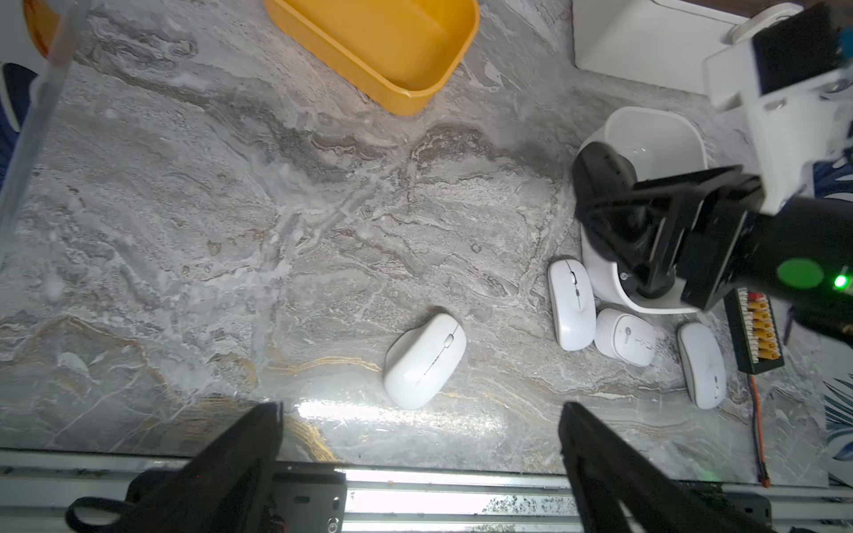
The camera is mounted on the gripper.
From this camera angle, which side of the mice at (424, 356) should you avoid searching to find the white mouse at (697, 343): right or left?
A: left B: right

A: left

Which direction, right or left, is a sideways-moving arm going if it passes over the mice at (424, 356) before the white mouse at (697, 343)?
A: left B: right

B: right

